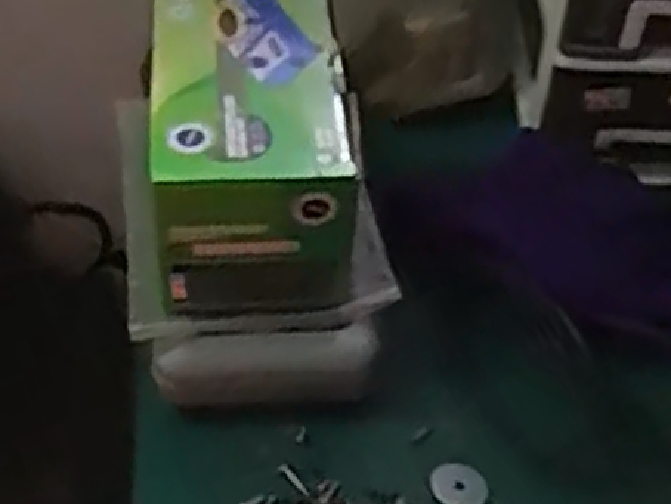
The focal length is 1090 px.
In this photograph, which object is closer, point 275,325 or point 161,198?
point 161,198

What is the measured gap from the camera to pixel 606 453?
60.0cm

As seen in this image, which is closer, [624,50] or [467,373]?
[467,373]

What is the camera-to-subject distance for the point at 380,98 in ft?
2.544

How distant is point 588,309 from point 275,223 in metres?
0.191

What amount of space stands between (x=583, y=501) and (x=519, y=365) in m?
0.080

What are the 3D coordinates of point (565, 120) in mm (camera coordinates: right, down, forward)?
(146, -84, 705)

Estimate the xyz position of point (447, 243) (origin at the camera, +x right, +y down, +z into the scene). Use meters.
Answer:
(0.061, -0.005, 0.603)

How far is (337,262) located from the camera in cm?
57.4

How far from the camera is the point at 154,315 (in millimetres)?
587

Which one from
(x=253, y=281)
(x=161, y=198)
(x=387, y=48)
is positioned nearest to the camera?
(x=161, y=198)

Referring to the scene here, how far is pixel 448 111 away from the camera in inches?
30.53

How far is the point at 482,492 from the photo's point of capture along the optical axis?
0.569m

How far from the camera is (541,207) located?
61.4 centimetres

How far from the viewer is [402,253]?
0.607 metres

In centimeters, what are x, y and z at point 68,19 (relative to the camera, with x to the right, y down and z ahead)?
(-25.0, -21.7, 101.1)

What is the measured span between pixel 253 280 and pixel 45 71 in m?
0.576

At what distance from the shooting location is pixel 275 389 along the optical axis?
1.922 ft

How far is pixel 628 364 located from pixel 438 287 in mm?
116

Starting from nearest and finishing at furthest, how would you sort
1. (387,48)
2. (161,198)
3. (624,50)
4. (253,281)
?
1. (161,198)
2. (253,281)
3. (624,50)
4. (387,48)

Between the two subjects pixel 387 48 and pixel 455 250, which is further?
pixel 387 48

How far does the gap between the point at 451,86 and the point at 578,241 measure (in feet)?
0.677

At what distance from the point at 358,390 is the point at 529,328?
103mm
